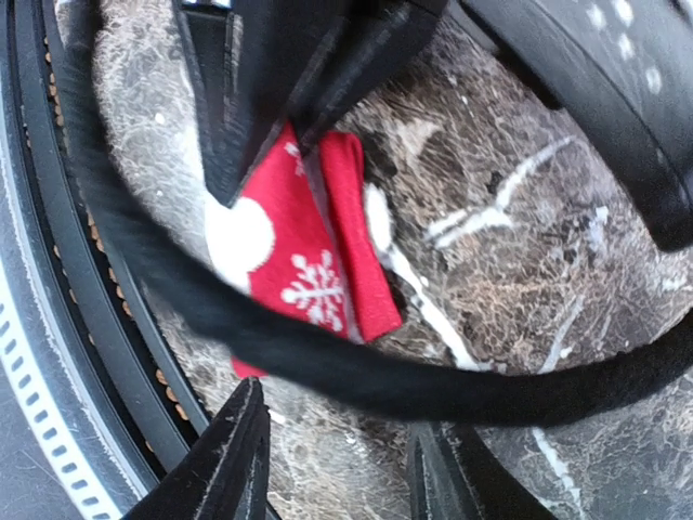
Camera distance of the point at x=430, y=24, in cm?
Approximately 8.1 centimeters.
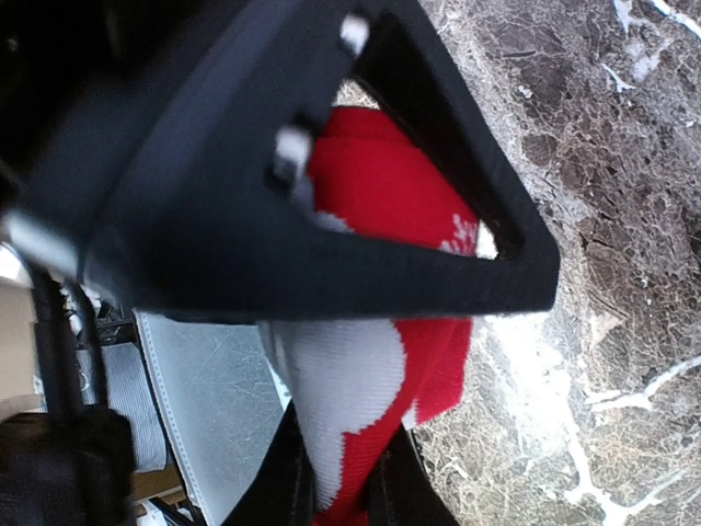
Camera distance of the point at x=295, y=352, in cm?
Approximately 6.0 centimeters.
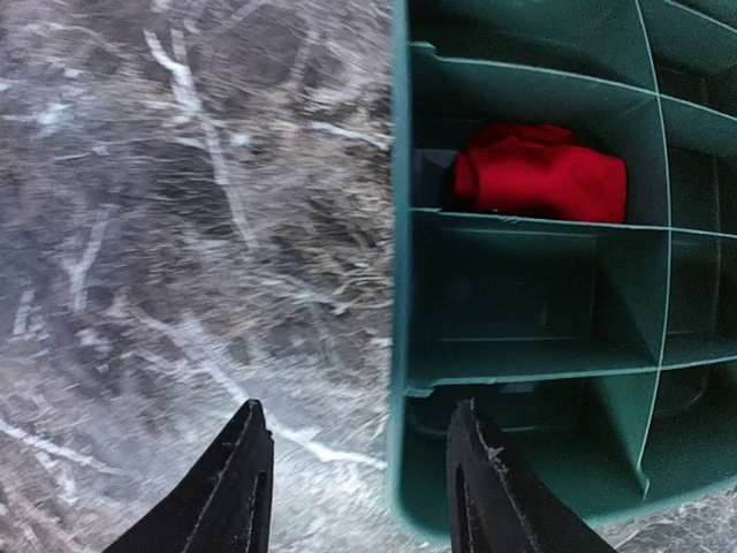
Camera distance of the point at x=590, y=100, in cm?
Approximately 14.6 centimeters.
